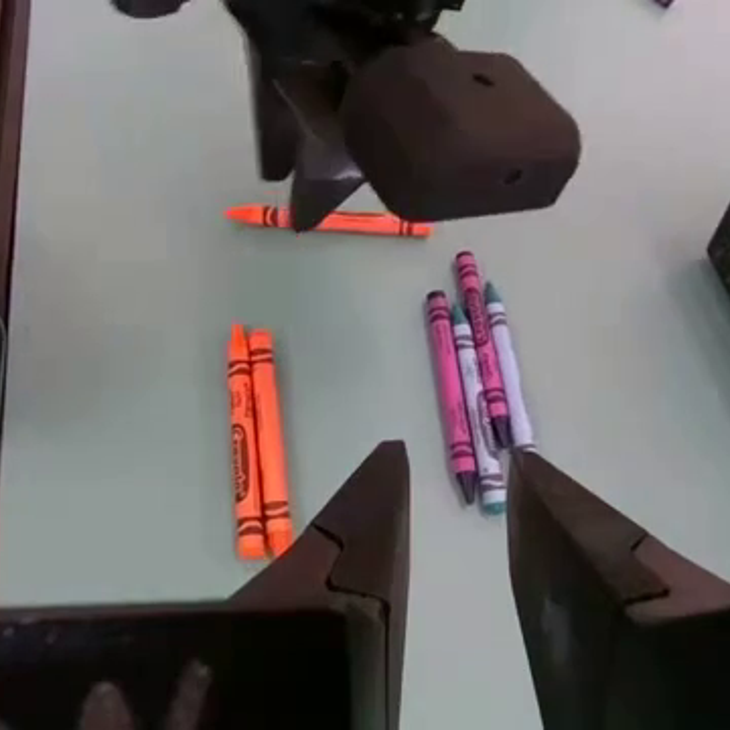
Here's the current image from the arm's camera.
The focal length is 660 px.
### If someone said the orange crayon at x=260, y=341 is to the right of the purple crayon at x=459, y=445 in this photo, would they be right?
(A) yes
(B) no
B

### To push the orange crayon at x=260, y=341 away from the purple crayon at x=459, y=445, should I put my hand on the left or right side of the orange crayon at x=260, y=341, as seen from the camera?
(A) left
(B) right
B

